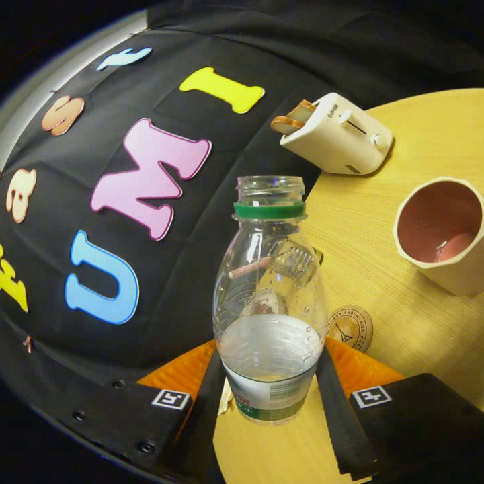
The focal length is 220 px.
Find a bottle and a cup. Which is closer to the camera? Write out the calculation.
Bottle: pixel (269, 290), depth ≈ 8.6 cm
Cup: pixel (445, 234), depth ≈ 15.9 cm
Comparison: 8.6 < 15.9
Closer to the camera: bottle
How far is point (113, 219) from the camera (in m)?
0.519
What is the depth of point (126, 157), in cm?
49.5
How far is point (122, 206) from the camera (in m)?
0.519
